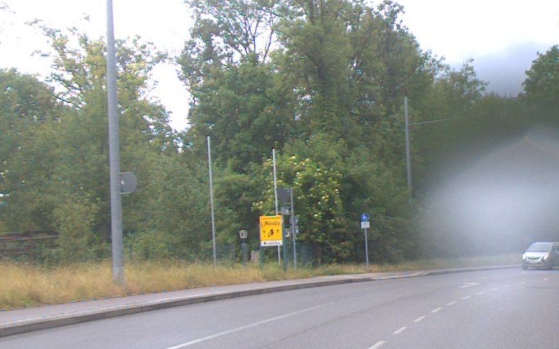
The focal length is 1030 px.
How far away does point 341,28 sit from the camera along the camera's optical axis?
6120 cm

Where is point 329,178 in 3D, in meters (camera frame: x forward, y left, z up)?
(54.25, -2.60, -0.19)

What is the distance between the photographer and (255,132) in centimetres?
6739

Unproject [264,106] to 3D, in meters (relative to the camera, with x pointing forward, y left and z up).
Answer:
(68.58, 0.90, 4.20)

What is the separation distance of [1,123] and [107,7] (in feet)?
19.2

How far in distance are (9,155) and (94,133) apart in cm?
643

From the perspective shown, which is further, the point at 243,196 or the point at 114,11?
the point at 243,196

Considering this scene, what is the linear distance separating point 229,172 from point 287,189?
60.8 feet

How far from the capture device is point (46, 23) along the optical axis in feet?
260

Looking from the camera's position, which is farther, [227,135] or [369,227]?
[227,135]

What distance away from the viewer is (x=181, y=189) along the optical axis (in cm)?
6023

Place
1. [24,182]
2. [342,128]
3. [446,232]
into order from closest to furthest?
[24,182] → [342,128] → [446,232]

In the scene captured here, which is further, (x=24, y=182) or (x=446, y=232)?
(x=446, y=232)

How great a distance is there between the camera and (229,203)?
55.6m

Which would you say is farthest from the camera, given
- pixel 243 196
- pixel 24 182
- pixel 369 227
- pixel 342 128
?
pixel 342 128

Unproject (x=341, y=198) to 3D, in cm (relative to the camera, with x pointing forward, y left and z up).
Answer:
(5531, -331, -123)

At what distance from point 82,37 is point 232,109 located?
2002cm

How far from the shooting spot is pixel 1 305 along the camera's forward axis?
23439 millimetres

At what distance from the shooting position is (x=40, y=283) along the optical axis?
26502 mm

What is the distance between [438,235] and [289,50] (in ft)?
50.3

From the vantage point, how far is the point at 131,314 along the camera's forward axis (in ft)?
70.7

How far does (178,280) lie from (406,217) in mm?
28069

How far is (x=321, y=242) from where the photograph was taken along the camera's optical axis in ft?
177
